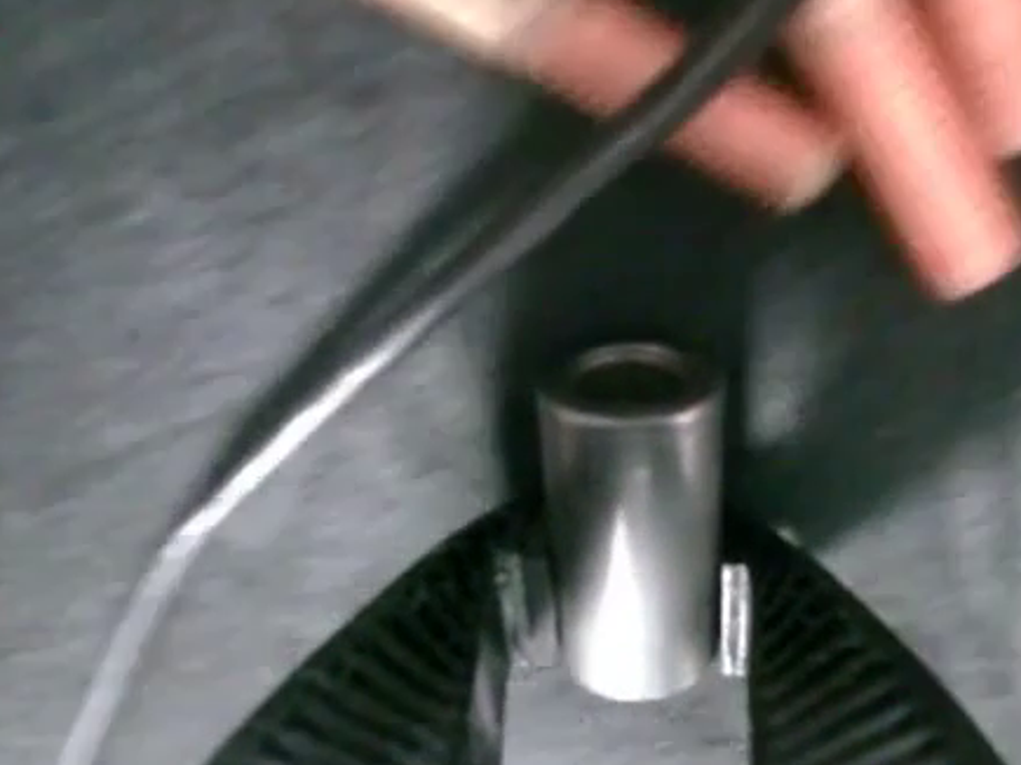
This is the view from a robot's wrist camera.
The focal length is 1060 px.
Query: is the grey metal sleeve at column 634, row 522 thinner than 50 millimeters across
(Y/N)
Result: Y
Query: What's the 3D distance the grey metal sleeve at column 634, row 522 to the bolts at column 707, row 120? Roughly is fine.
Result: about 41 millimeters
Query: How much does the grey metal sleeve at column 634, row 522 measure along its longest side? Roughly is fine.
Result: about 40 millimeters
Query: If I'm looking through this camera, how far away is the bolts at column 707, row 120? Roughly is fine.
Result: about 104 millimeters
